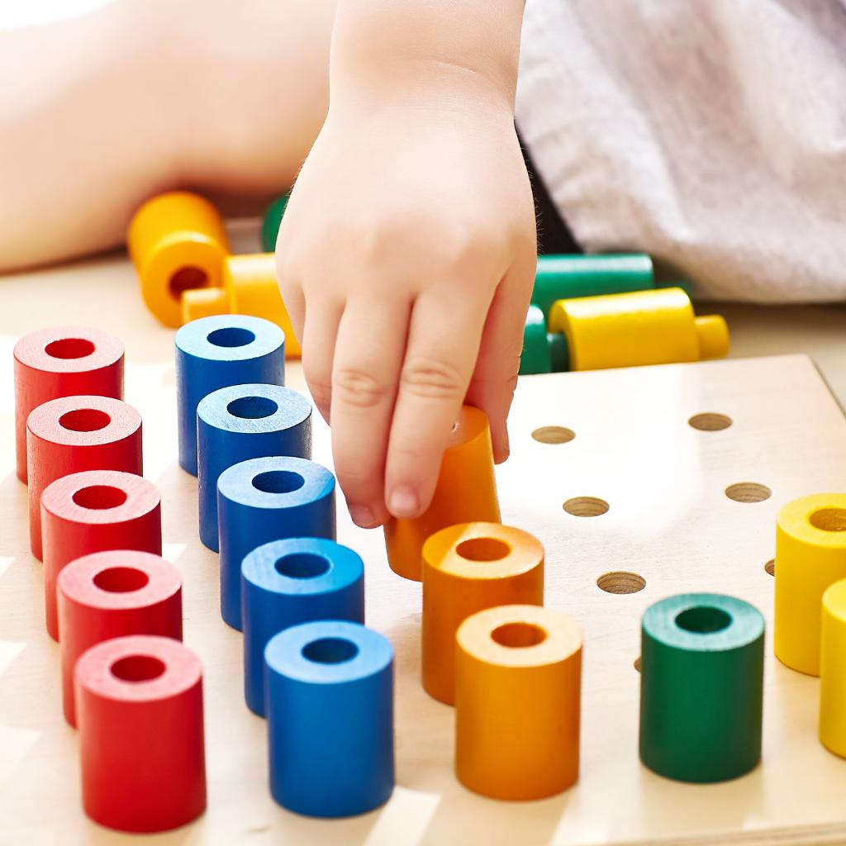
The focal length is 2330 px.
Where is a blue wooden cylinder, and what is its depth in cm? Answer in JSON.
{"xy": [329, 718], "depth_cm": 52.3}
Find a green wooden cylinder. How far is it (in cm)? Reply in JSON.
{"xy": [701, 688], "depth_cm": 53.9}
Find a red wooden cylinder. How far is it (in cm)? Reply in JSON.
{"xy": [140, 733], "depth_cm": 51.7}
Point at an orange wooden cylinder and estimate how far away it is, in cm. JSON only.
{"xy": [518, 701], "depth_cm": 53.2}
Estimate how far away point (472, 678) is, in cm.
53.4
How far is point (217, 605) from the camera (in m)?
0.63
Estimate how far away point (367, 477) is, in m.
0.60
